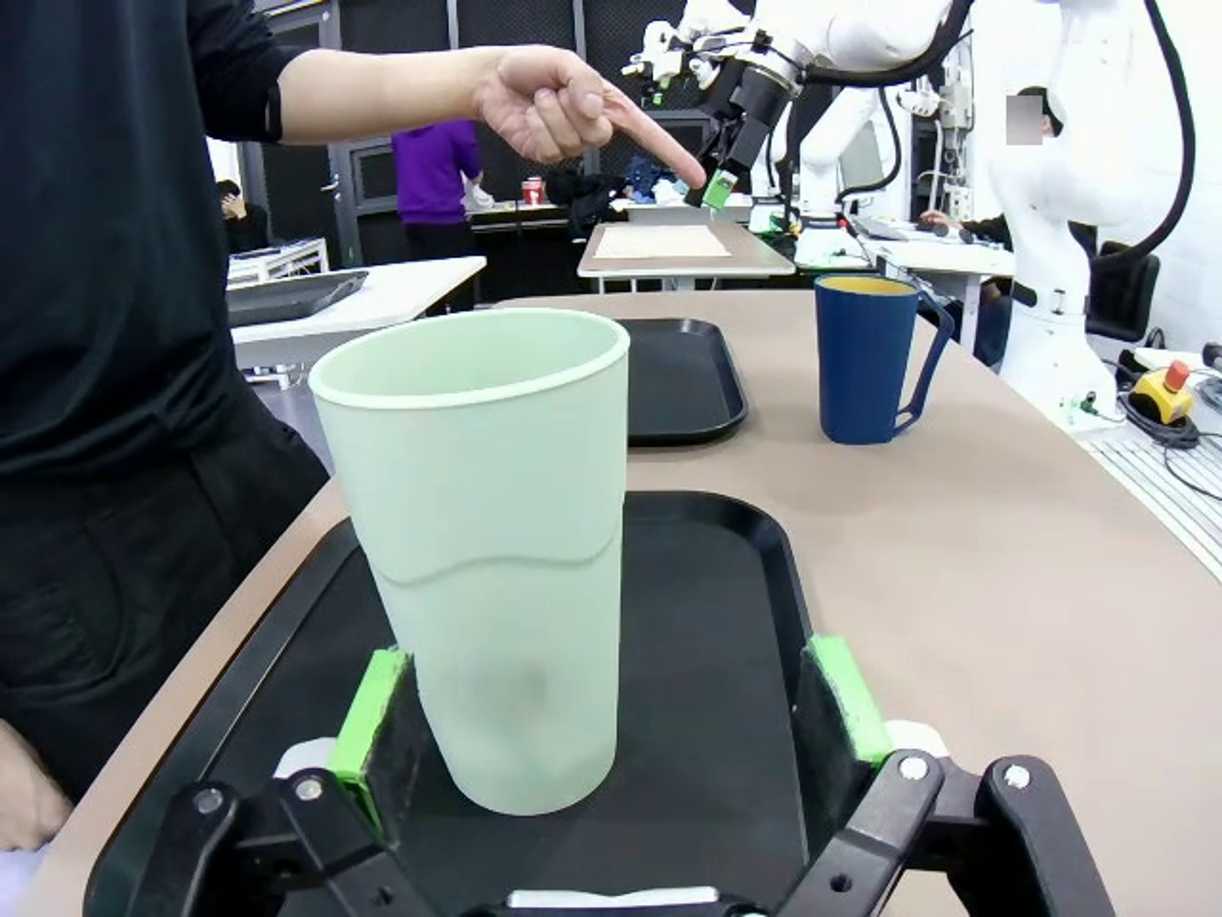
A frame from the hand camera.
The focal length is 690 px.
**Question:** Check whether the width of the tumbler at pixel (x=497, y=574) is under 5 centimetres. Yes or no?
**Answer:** No

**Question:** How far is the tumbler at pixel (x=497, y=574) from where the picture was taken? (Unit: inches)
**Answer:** 6.8 inches

